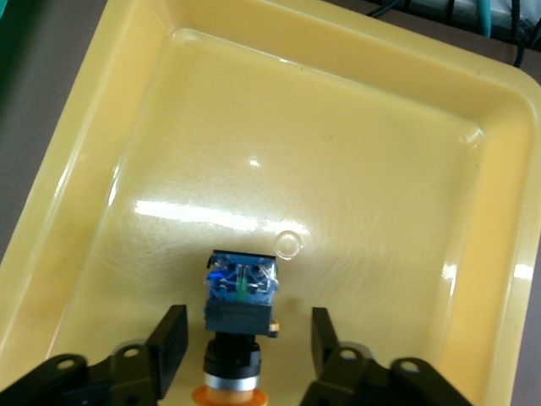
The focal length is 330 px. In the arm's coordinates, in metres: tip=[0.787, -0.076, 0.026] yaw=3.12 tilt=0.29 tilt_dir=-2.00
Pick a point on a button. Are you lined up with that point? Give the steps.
Button: pixel (241, 296)
Spot straight below the gripper: (251, 323)
Offset right in the image: about -0.005 m
Offset up in the image: about 0.013 m
Image right, in the arm's axes = (cos(yaw), sin(yaw)) = (cos(3.12), sin(3.12)) = (-1.000, 0.022)
Image up, in the arm's axes = (-sin(yaw), cos(yaw)) = (-0.022, -1.000)
Move = offset right * image right + offset up * image up = -0.005 * (-1.000, 0.022) + 0.013 * (-0.022, -1.000) = (0.005, -0.013) m
New position = tip + move = (0.787, -0.076) + (0.005, -0.013) = (0.792, -0.089) m
Distance to move = sqrt(0.005^2 + (-0.013)^2) = 0.014 m
Lined up (within 0.02 m)? 0.014 < 0.02, so yes
